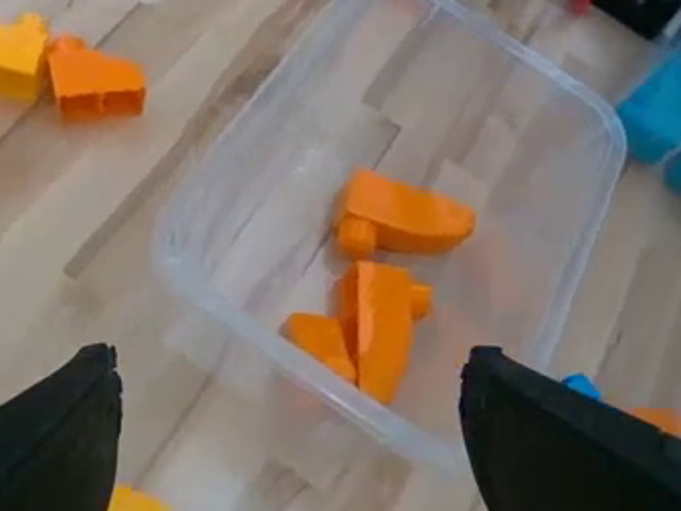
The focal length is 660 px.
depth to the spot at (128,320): 40.6 centimetres
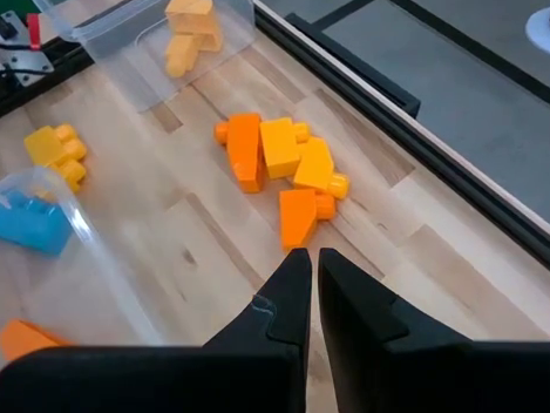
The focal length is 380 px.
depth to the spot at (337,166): 45.4 centimetres
